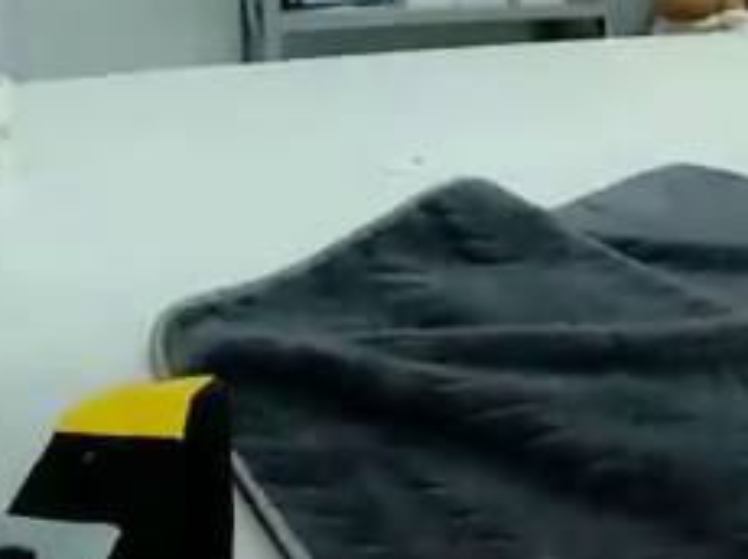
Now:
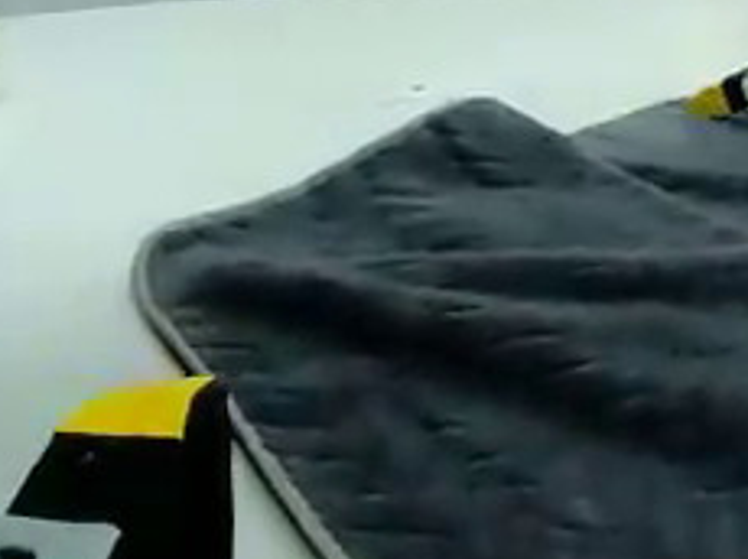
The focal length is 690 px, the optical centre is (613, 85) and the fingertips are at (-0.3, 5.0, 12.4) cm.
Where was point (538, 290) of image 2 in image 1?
[517, 363]
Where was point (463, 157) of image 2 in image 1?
[454, 236]
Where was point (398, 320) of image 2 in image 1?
[390, 391]
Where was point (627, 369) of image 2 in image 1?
[596, 436]
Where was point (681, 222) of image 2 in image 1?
[656, 294]
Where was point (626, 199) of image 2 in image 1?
[604, 273]
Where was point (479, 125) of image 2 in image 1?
[470, 204]
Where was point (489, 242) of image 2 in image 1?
[475, 318]
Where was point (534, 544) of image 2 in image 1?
out of view
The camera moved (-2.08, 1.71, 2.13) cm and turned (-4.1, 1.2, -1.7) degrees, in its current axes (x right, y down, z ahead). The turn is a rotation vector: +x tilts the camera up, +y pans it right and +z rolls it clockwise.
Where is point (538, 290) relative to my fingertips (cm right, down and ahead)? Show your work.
Match in image 1: (517, 363)
Lens distortion: too large to triangulate
Estimated depth: about 26.2 cm
Right of the camera: about -3.0 cm
Down from the camera: about 8.1 cm
From the fingertips = (right, down, depth) - fingertips = (-3.0, 8.1, 26.2) - (-0.3, 5.0, 12.4) = (-2.7, 3.1, 13.8) cm
If I closed now, would that point be between the fingertips? no
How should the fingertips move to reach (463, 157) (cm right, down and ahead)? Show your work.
Match in image 1: (454, 236)
Lens distortion: too large to triangulate
Estimated depth: about 36.5 cm
Right of the camera: about -8.1 cm
Down from the camera: about 3.9 cm
From the fingertips = (right, down, depth) - fingertips = (-8.1, 3.9, 36.5) - (-0.3, 5.0, 12.4) = (-7.8, -1.1, 24.1) cm
If I closed now, would that point be between the fingertips? no
